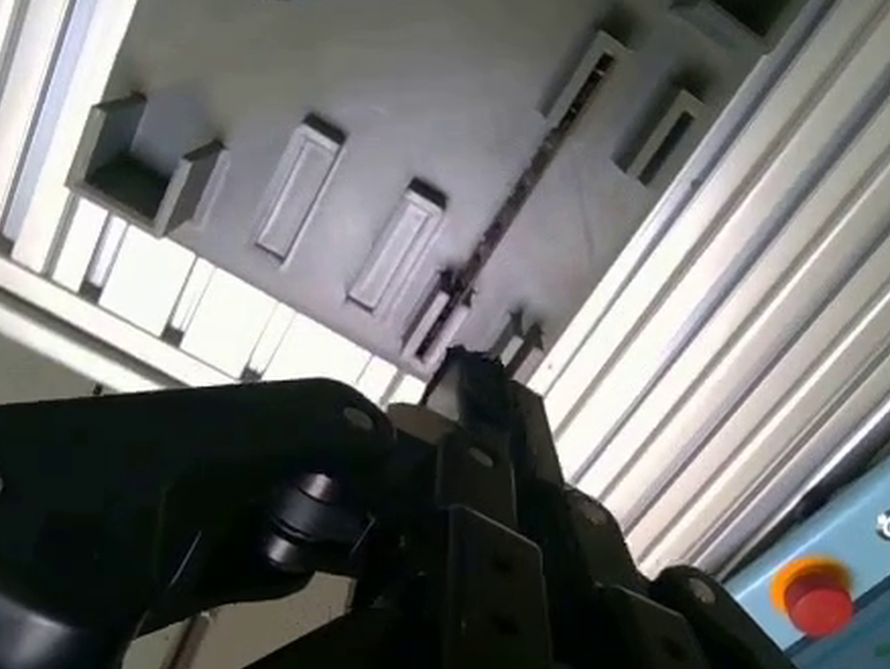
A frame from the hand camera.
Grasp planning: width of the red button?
about 2.9cm
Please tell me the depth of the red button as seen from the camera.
about 36.8cm
